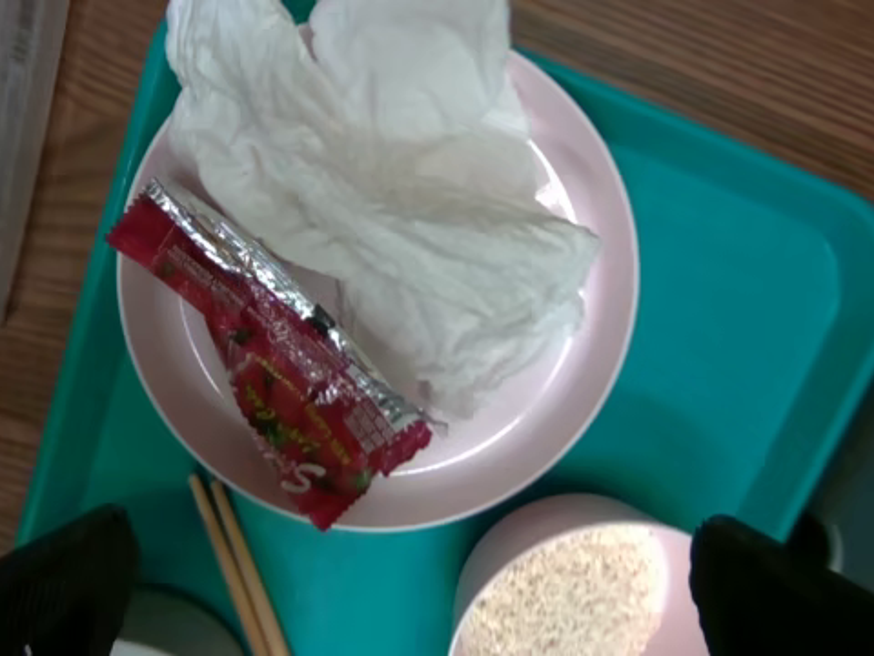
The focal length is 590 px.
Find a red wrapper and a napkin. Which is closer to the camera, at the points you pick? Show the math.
Red wrapper: at (339, 429), depth ~ 22.5 cm
Napkin: at (348, 128), depth ~ 18.9 cm
Comparison: 18.9 < 22.5
Closer to the camera: napkin
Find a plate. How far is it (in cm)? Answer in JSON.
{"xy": [501, 447], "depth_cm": 24.0}
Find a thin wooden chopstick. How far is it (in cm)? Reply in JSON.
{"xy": [272, 629], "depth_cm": 25.4}
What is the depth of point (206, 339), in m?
0.23
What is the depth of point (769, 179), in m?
0.23
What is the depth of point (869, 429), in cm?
24.5
